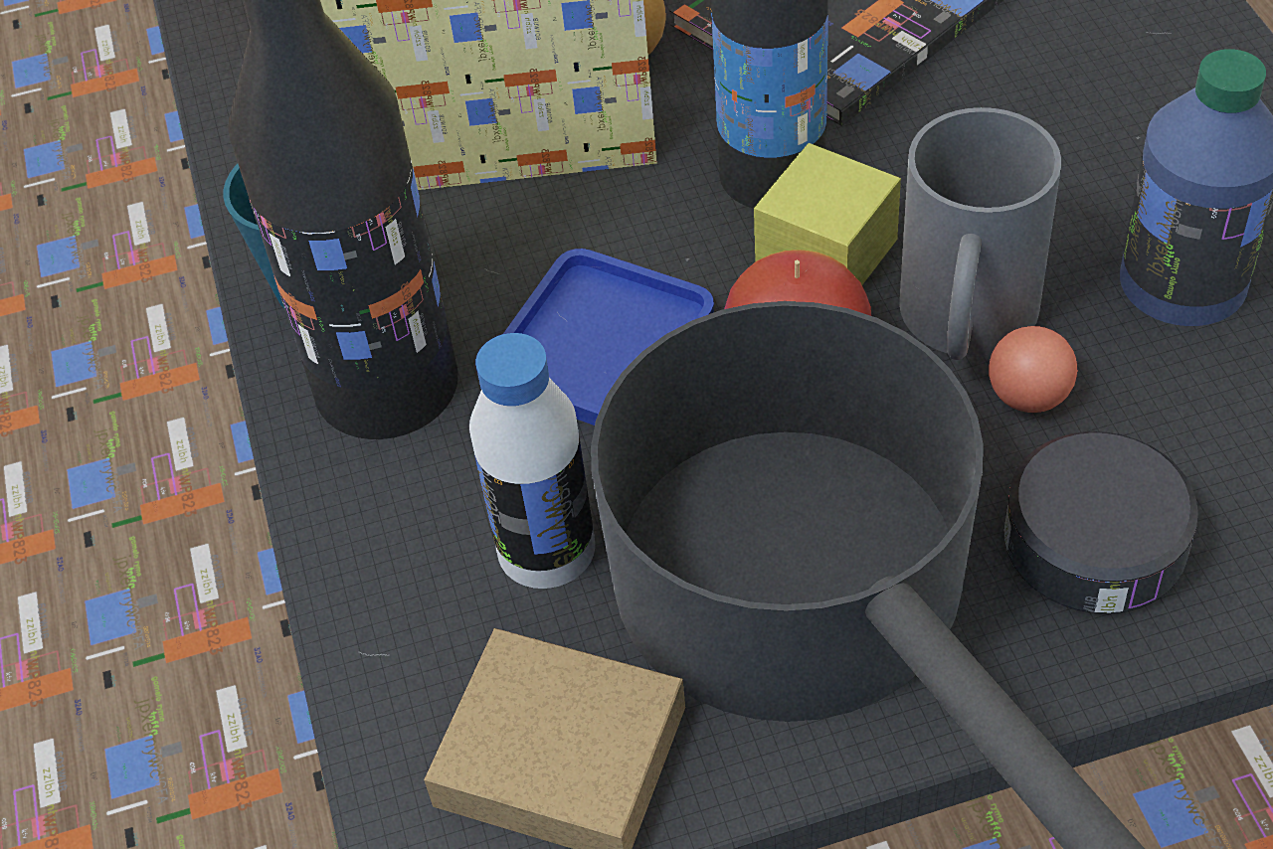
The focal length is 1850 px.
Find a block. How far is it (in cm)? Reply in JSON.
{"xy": [830, 211], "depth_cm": 95.7}
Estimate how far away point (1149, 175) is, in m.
0.904
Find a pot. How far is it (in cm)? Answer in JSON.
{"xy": [807, 511], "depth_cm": 89.2}
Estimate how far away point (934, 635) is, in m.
0.732
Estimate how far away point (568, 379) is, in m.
0.956
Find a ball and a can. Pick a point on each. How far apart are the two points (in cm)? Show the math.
Ball: pixel (1032, 369), depth ≈ 89.4 cm
Can: pixel (1100, 522), depth ≈ 83.9 cm
Offset across the image ≈ 7.4 cm
Depth offset = 89.4 − 83.9 = 5.5 cm
Straight-line distance = √(offset across the image² + depth offset²) = √(7.4² + 5.5²) = 9.2 cm
